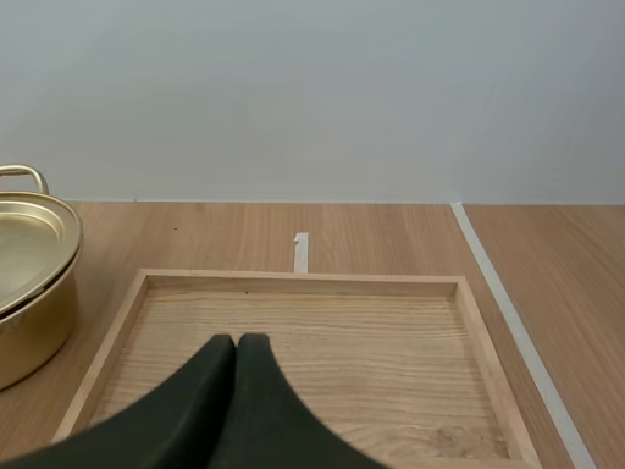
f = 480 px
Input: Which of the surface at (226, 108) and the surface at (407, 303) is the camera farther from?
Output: The surface at (226, 108).
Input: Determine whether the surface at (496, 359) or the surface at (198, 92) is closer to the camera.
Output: The surface at (496, 359).
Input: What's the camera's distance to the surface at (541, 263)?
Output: 43.0 centimeters.
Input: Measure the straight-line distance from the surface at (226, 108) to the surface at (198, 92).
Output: 3.0 centimeters.
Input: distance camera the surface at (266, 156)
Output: 48.6 centimeters.
